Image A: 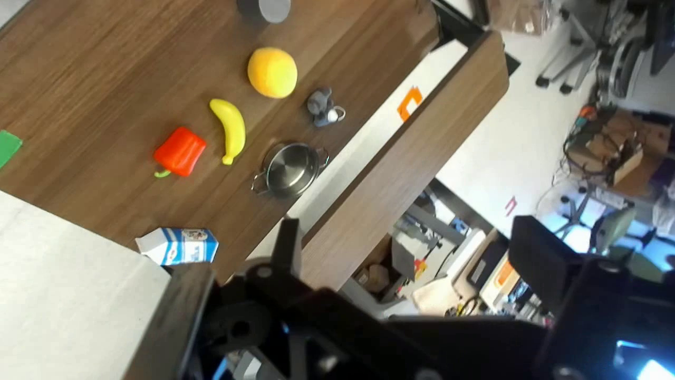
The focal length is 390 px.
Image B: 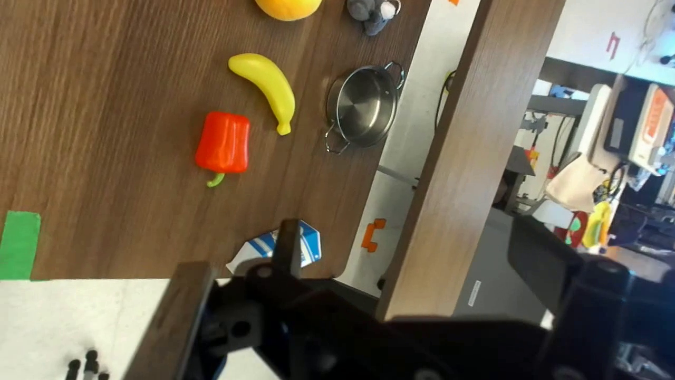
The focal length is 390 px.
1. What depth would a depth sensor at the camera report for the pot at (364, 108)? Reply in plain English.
Roughly 49.4 centimetres.
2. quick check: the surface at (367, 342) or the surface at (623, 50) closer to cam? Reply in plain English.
The surface at (367, 342), by the look of it.
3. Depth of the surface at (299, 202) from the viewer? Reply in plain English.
48.3 centimetres, roughly.
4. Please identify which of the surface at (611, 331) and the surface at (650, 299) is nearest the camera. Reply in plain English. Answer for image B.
The surface at (611, 331) is nearer the lens.
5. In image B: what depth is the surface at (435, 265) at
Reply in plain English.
Depth: 44.2 centimetres.
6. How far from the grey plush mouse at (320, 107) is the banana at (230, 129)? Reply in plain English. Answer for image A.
Somewhere around 15.0 centimetres.
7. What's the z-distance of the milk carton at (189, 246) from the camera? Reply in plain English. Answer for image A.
56.4 centimetres from the camera.
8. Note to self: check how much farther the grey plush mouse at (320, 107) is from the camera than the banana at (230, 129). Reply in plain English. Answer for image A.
About 7.9 centimetres further away.
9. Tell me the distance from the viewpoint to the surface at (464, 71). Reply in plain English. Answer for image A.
The surface at (464, 71) sits about 58.5 centimetres away.
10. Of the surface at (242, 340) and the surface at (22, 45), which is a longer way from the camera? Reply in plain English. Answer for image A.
The surface at (22, 45) is deeper.
